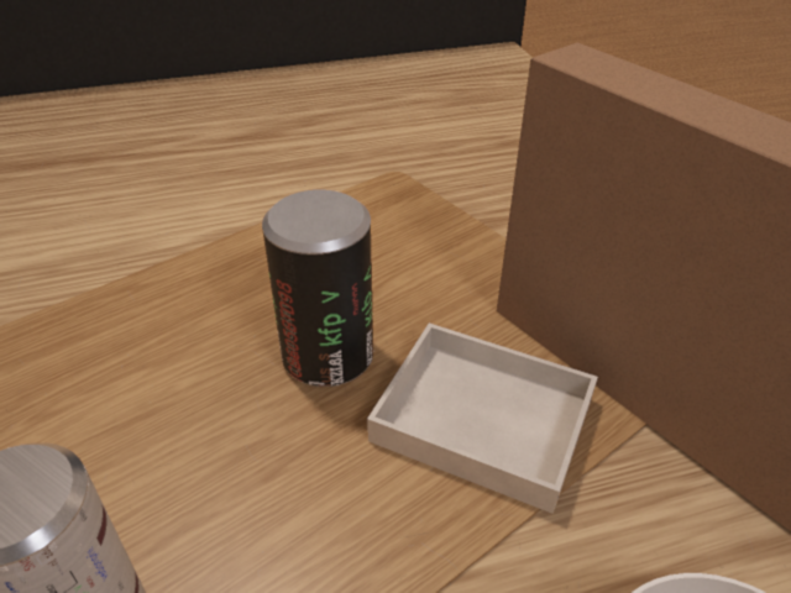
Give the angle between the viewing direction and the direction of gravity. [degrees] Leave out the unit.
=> 49
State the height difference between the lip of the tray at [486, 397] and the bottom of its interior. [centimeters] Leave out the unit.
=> 1.9
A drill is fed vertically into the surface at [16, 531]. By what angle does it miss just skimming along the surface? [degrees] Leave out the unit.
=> 90
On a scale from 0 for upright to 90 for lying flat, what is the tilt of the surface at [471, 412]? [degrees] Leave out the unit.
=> 90
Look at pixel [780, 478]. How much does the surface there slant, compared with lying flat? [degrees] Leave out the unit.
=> 90
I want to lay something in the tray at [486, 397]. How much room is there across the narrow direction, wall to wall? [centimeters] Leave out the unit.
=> 9.0
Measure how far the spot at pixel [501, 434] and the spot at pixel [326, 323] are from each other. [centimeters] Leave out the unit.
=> 13.2
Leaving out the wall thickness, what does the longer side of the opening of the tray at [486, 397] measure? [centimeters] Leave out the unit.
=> 11.4
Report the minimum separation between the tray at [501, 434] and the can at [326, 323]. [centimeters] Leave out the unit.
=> 2.8
